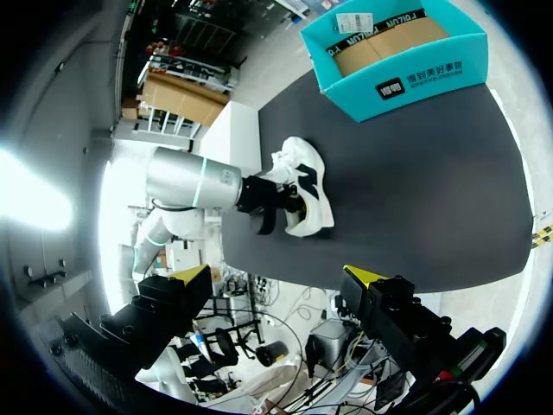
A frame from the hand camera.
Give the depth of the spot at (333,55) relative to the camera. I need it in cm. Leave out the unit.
42.9

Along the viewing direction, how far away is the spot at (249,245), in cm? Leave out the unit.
74.0

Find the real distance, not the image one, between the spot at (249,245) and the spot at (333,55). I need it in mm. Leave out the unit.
784

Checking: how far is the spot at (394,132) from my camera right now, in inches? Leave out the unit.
12.9

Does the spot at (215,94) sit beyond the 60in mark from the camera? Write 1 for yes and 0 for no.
1

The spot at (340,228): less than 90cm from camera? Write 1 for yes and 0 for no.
1

